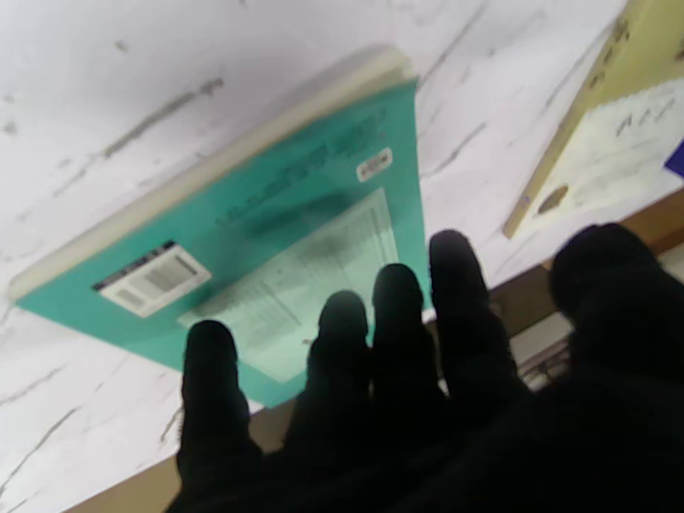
Report the depth value at the point at [108, 171]. Use metres. Roughly is fine.
=> Estimated at 0.10 m.
the point at [45, 75] or the point at [229, 388] nearer to camera
=> The point at [45, 75] is nearer.
At what distance from the camera does the point at [283, 38] appear in metres? Roughly is fine.
=> About 0.11 m from the camera.
I want to know how far the point at [245, 75] is from the camera. Use metres. Roughly is fine.
=> Looks like 0.11 m.
